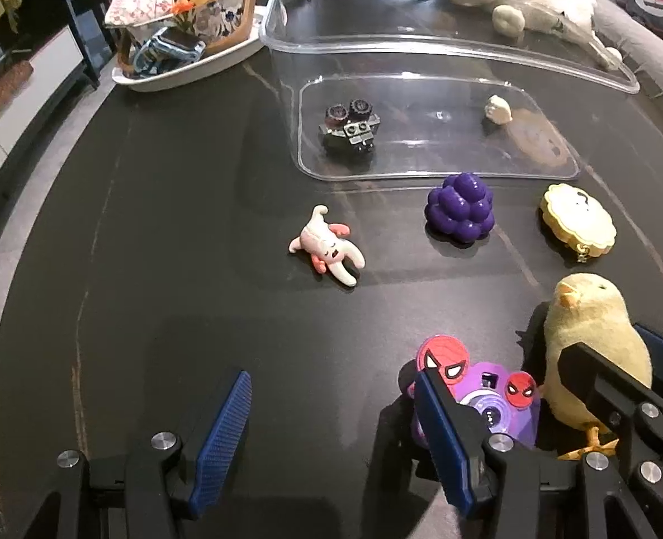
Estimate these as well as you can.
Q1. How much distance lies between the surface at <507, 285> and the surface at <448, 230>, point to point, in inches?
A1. Approx. 1.8 inches.

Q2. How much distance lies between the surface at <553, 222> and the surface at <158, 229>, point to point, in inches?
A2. Approx. 9.7 inches.

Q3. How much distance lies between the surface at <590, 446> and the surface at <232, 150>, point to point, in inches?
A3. Approx. 11.0 inches.

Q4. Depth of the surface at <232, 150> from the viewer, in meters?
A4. Approx. 0.235 meters.

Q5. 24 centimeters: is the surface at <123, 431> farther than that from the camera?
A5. No.

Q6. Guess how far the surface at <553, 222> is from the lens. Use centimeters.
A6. Approx. 17.7 centimeters.

